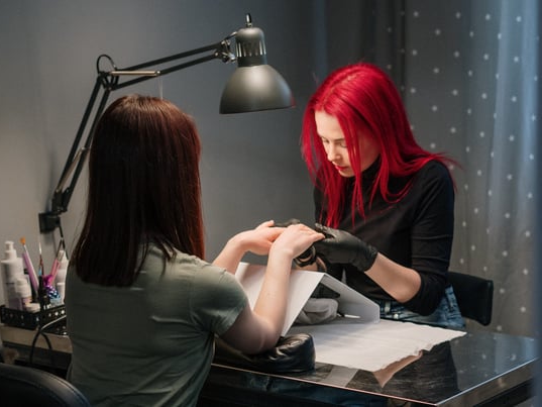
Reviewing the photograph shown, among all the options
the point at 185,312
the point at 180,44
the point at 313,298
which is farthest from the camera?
the point at 180,44

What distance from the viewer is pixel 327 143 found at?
5.84 ft

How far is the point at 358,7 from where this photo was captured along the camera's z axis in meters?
2.64

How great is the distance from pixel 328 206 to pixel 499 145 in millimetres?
716

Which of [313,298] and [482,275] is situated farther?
[482,275]

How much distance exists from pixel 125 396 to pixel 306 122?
89 cm

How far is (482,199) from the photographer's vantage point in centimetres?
243

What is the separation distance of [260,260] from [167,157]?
1.49 metres

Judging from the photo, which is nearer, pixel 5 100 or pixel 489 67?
pixel 5 100

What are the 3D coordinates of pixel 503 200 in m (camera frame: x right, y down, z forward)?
(0.69, -0.01, 2.38)

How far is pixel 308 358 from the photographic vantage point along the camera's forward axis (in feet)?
4.18

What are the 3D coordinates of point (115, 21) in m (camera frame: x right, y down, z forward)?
(-0.40, -0.47, 2.07)

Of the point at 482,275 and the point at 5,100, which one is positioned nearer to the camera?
the point at 5,100

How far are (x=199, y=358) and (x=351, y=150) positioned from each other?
703 mm

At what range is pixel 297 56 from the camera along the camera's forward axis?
2.67 m

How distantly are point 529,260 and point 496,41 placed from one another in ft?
2.11

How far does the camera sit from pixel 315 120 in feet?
6.05

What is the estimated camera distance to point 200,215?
1231 mm

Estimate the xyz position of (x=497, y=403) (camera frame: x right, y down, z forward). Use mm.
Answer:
(344, 304, 1218)

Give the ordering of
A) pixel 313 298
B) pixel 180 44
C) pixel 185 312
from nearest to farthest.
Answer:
pixel 185 312 → pixel 313 298 → pixel 180 44

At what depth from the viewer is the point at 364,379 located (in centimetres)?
122

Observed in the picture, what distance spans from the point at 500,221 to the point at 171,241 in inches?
57.6

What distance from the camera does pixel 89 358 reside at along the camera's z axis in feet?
3.94
